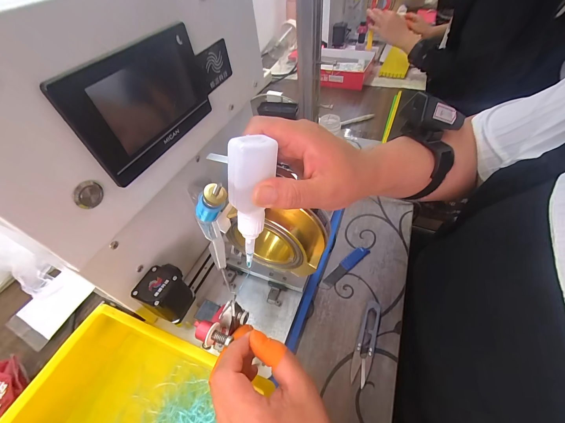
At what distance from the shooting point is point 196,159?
0.347 metres

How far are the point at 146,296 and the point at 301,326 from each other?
0.641ft

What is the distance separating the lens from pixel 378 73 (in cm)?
75.8

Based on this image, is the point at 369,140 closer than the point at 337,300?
No

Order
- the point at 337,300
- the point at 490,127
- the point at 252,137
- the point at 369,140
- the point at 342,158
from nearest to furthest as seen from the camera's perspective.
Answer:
the point at 252,137
the point at 342,158
the point at 490,127
the point at 337,300
the point at 369,140

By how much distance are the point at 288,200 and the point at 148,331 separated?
9.44 inches

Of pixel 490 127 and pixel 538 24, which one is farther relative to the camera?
pixel 538 24

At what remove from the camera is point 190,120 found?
0.893ft

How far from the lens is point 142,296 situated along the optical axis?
278mm

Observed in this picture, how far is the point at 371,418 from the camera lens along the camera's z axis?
281 mm

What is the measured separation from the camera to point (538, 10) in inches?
23.87

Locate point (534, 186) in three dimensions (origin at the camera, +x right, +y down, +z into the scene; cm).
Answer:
(23.5, -2.4, 23.7)

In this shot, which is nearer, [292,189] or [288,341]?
[292,189]

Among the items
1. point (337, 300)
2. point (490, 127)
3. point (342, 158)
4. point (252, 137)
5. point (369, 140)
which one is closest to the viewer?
point (252, 137)

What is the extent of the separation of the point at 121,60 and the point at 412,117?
279mm

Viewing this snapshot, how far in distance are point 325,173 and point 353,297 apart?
0.241 meters

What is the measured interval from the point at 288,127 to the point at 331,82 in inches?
24.79

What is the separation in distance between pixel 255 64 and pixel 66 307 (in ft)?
1.486

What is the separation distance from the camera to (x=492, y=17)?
1.897ft

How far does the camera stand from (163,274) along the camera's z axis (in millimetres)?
294

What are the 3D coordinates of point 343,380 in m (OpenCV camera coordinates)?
(0.073, 0.202, 0.303)

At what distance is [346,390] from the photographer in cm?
29.7

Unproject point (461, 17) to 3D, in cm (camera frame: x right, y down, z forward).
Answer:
(41.2, -44.7, 58.3)
